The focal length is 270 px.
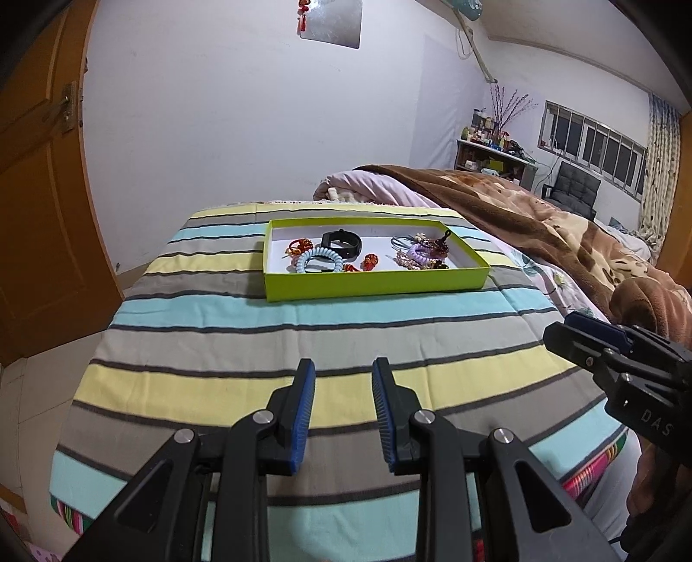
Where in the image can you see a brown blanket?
[540,221]

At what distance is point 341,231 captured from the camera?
37.3 cm

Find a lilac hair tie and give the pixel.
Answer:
(421, 254)

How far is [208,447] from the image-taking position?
2.60 inches

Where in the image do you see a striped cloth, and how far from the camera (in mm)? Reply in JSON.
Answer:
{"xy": [302, 341], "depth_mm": 233}

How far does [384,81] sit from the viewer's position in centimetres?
127.5

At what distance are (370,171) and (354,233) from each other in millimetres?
515

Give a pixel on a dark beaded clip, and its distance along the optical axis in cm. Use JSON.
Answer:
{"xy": [439, 244], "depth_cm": 35.4}

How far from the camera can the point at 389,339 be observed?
0.244 meters

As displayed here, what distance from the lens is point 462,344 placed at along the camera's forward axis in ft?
0.795

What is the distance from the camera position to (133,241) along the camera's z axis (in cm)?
98.0

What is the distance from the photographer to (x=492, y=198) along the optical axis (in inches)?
32.05

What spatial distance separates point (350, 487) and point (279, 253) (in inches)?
11.48

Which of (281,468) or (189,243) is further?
(189,243)

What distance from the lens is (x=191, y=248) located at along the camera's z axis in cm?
35.0

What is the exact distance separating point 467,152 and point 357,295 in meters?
2.541

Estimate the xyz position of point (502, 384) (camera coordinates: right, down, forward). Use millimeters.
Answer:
(148, 80, 203)

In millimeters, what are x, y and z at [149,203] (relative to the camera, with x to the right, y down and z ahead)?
(-896, -435, 947)

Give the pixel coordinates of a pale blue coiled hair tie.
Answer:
(320, 259)

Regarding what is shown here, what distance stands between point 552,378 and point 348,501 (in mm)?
234

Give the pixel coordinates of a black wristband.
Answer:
(342, 244)

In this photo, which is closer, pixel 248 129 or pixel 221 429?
pixel 221 429

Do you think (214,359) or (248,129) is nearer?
(214,359)
